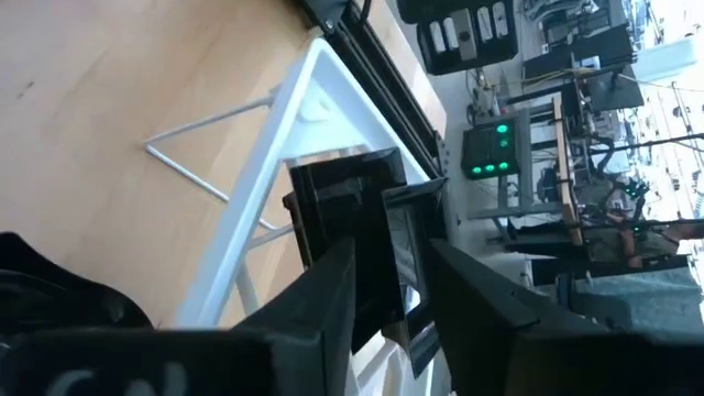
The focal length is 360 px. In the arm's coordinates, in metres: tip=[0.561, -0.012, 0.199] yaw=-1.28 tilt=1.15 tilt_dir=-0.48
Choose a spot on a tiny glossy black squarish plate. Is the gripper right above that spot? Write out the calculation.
Tiny glossy black squarish plate: at (347, 209)
Spot straight below the gripper: (372, 259)
Gap right in the image ≈ -0.008 m
Gap up in the image ≈ 0.016 m
Image right, in the arm's axes = (cos(yaw), sin(yaw)) = (cos(-1.28), sin(-1.28)) = (0.287, -0.958)
Image up, in the arm's axes = (-sin(yaw), cos(yaw)) = (0.958, 0.287)
Move = gap right × image right + gap up × image up = -0.008 × (0.287, -0.958) + 0.016 × (0.958, 0.287) = (0.013, 0.012) m
New position = tip + move = (0.561, -0.012) + (0.013, 0.012) = (0.574, 0.000) m
Distance to move = √(0.013² + 0.012²) = 0.018 m
Lined up (within 0.02 m)? 0.018 < 0.02, so yes
